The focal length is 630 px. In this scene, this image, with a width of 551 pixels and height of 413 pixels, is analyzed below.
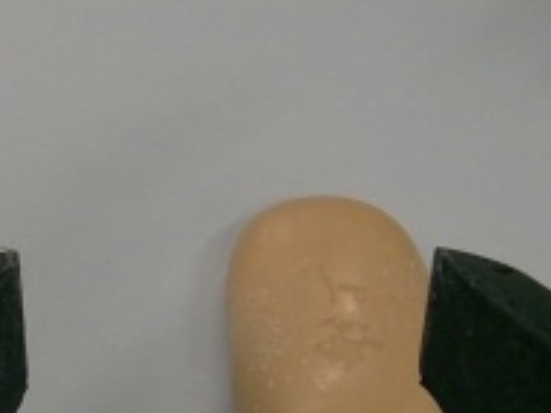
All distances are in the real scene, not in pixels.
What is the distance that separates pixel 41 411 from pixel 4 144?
107 mm

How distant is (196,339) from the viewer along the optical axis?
182mm

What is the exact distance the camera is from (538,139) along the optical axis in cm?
24.4

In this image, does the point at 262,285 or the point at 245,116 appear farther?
the point at 245,116

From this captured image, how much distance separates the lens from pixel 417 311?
0.567ft

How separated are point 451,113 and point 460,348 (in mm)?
167

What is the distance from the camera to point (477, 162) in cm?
23.5

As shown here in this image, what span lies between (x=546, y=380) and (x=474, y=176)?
0.158 m

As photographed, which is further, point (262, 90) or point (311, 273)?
point (262, 90)

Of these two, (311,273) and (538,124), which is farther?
(538,124)

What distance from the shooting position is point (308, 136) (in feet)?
0.775

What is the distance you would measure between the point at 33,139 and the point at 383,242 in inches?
5.21

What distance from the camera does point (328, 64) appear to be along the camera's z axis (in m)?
0.261

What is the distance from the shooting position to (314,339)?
160 millimetres

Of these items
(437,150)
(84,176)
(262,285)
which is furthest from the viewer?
(437,150)

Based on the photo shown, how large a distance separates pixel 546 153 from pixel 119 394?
170mm

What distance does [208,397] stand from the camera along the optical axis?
0.564 feet

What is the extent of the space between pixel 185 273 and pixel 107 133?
69 mm

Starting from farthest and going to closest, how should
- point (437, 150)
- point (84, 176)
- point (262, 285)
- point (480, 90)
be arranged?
point (480, 90) → point (437, 150) → point (84, 176) → point (262, 285)

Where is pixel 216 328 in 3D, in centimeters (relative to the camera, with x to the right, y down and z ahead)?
(-1.8, 3.7, 18.5)

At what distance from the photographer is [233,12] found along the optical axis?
27.8 cm

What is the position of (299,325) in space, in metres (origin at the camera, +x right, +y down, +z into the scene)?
(0.006, 0.031, 0.163)

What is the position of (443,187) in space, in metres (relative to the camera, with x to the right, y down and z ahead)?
(0.055, -0.006, 0.227)
